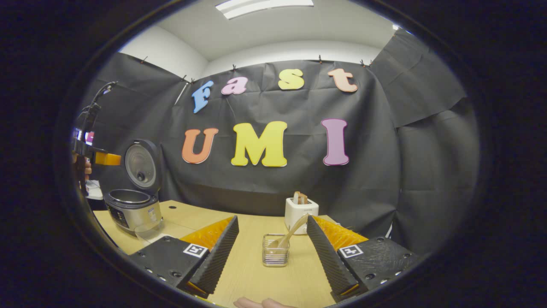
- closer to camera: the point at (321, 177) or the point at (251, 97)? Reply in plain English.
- For the point at (321, 177) versus the point at (251, 97), closer to the camera is the point at (321, 177).
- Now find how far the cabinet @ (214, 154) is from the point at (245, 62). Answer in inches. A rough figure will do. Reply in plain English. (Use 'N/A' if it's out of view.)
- N/A
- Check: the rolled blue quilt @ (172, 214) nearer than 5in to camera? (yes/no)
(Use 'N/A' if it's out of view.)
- N/A
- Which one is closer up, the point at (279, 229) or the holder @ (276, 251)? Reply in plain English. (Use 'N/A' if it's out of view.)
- Of the holder @ (276, 251) and the point at (279, 229), the one nearer the lens is the holder @ (276, 251).
